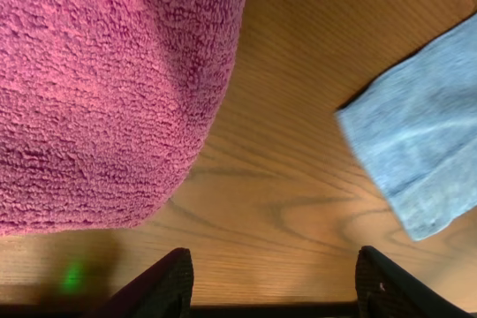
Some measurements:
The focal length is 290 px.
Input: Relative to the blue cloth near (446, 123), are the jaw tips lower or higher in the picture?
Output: lower
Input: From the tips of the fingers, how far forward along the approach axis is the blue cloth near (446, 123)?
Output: 20.1 cm
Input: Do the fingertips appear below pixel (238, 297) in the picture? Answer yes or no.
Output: no
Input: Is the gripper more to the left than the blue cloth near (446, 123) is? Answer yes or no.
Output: yes
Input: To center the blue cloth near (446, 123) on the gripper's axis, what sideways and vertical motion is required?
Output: right: 17.8 cm; down: 2.0 cm
